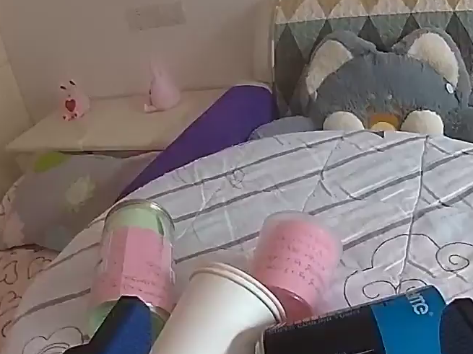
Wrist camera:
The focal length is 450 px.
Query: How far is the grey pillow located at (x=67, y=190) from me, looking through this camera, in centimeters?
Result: 117.4 cm
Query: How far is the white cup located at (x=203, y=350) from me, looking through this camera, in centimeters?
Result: 25.1 cm
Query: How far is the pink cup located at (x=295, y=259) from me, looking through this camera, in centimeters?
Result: 30.9 cm
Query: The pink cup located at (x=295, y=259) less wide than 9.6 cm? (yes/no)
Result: yes
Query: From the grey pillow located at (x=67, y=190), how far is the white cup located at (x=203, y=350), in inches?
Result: 43.5 in
